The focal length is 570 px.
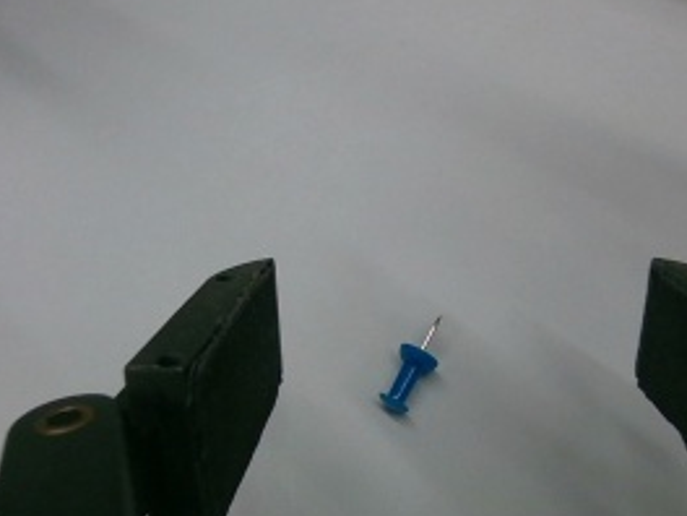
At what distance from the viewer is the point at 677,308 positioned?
0.08m

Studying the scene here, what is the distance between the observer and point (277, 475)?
0.12m

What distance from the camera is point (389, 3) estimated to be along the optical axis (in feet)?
0.66

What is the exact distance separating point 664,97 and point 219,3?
6.31 inches

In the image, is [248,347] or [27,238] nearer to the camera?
[248,347]

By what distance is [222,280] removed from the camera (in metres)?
0.09

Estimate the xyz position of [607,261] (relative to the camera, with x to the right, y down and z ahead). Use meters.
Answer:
(0.063, 0.001, 0.128)

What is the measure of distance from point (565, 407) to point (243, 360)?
7.0 cm

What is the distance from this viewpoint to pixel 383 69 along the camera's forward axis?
0.593ft

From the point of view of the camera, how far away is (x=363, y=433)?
0.388ft

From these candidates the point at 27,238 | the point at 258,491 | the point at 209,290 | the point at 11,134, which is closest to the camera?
the point at 209,290

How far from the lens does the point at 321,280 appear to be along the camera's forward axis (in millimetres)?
141

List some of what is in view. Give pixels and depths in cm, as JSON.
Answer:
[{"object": "small blue push pin", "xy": [407, 379], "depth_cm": 12.0}]

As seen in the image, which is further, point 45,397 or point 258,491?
point 45,397

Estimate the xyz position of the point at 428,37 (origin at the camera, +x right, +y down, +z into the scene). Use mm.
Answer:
(29, -73, 186)

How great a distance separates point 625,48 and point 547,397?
117 mm

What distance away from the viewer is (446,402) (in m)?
0.12

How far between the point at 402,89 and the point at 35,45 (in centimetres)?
14.2
